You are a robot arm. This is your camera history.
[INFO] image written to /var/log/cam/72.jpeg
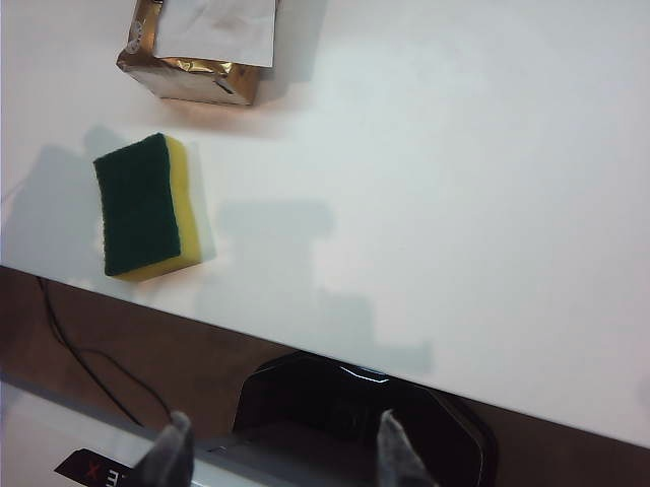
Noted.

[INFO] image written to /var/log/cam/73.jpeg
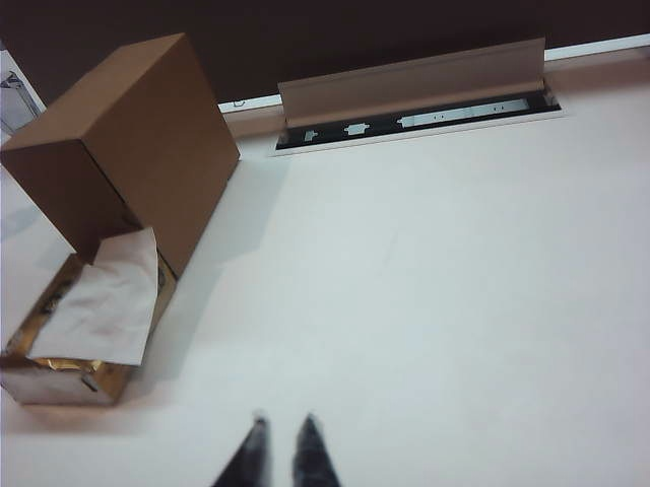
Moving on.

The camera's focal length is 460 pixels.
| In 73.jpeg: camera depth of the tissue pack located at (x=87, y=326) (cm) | 38 |
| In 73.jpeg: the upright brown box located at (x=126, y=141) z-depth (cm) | 43 |
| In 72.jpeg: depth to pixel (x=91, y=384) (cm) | 149 |
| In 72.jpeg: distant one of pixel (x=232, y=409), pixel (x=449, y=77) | pixel (x=232, y=409) |
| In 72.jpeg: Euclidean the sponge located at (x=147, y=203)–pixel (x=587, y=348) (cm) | 32 |
